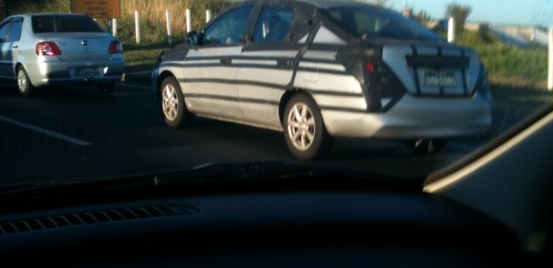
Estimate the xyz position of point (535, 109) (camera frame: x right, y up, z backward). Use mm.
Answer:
(868, 83, -2990)

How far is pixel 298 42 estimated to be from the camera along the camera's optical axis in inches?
337

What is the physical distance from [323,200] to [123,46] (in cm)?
2815

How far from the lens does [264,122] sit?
9.00 meters

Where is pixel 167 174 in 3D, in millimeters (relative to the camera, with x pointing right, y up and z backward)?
(-451, -166, -3697)

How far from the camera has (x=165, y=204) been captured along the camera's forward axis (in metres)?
3.11

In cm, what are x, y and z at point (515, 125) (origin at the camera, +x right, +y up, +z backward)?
(81, 3, -301)

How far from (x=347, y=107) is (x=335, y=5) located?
1307 mm

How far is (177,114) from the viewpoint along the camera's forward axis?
10664mm

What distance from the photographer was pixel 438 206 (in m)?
3.11

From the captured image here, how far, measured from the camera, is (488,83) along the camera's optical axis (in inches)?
273

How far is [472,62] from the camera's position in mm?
7652

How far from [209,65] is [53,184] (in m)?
6.41

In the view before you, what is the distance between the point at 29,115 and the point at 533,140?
10.7 meters

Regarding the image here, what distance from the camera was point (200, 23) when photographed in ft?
88.7

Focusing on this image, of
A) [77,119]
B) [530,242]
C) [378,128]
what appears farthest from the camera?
[77,119]

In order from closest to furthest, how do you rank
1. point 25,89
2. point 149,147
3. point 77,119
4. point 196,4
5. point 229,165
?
point 229,165 → point 149,147 → point 77,119 → point 25,89 → point 196,4

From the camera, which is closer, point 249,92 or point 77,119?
point 249,92

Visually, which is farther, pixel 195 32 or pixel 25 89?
pixel 25 89

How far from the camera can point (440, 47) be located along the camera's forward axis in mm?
7742

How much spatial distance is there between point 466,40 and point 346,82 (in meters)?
1.52

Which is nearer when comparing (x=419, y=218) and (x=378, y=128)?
(x=419, y=218)

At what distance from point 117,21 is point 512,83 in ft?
99.9
